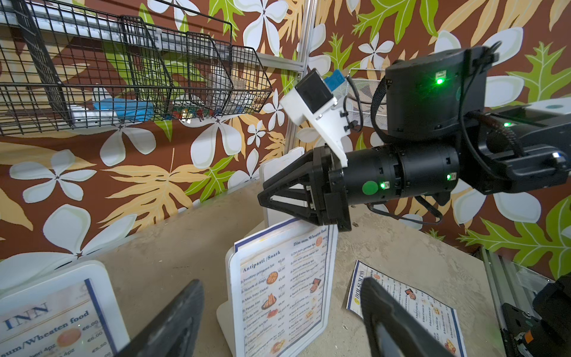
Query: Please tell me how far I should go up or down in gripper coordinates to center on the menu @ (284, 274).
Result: 12.5 cm down.
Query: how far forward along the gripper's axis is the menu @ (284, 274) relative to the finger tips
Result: 10.8 cm.
